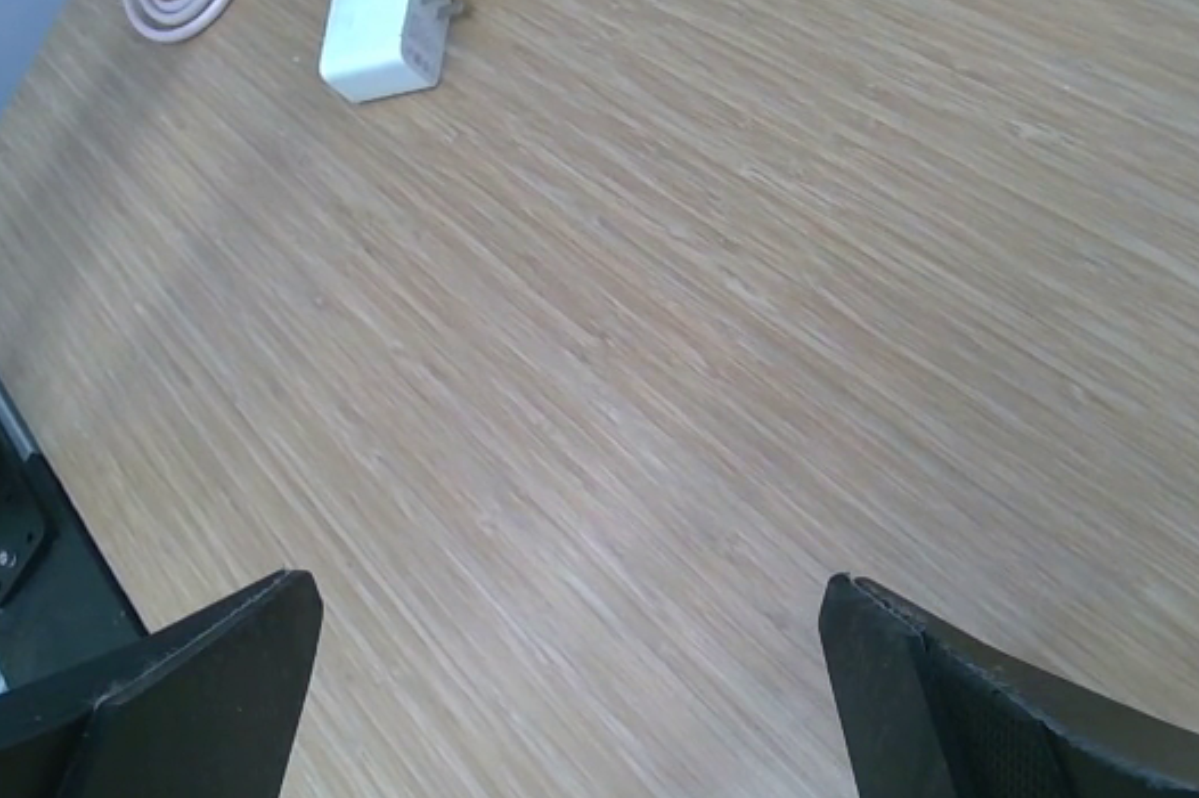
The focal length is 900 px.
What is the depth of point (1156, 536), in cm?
27.4
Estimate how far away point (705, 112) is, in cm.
38.0
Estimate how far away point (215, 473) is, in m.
0.49
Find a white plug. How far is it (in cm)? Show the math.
Location: (386, 35)
Endpoints: (321, 48), (448, 21)
Size in the image = √((448 − 321)² + (48 − 21)²) = 130 px
Physical size ≈ 6.8 cm
Distance = focal length × physical size / size in the image = 900 × 6.8 / 130 = 47.1 cm
